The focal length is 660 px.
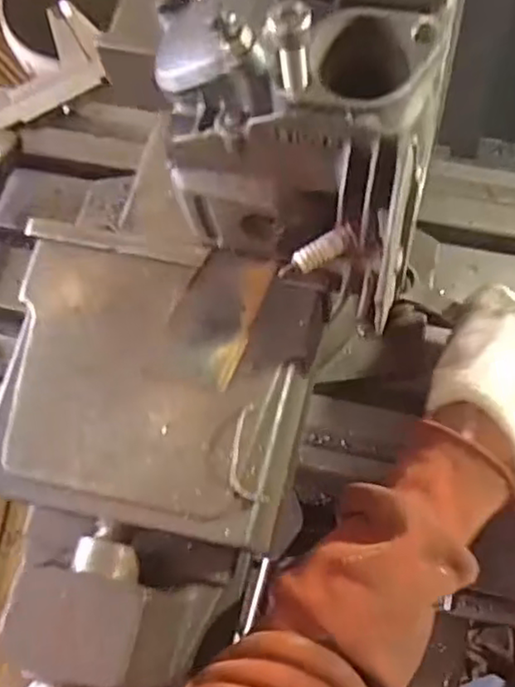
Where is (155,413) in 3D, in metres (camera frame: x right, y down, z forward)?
(-0.047, 0.034, 0.312)

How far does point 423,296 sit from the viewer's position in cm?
42.7

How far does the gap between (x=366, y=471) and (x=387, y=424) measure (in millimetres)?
36

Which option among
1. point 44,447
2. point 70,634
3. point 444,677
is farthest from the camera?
point 444,677

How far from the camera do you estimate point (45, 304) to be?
0.339 m

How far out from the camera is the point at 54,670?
0.278 m

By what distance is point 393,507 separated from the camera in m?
0.320

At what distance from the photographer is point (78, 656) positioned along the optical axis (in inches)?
11.04

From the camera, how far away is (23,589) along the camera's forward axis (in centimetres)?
28.7

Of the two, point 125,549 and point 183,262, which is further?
point 183,262

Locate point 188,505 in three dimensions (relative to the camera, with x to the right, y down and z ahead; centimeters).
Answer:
(-3.1, 7.3, 29.4)

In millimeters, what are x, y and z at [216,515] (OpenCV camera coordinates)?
(-18, 78, 291)

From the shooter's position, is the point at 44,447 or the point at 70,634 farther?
the point at 44,447

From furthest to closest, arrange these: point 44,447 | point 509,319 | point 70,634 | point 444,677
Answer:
point 444,677
point 509,319
point 44,447
point 70,634

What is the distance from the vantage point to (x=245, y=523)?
11.50 inches

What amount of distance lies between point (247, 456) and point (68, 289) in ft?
0.401

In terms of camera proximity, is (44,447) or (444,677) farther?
(444,677)

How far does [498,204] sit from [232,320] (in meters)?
0.294

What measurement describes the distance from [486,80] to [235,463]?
47.6cm

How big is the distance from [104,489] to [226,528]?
5.9 centimetres

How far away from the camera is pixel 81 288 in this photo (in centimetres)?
33.9

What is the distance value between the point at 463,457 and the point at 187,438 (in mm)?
142

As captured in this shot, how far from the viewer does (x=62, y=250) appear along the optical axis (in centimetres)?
34.8
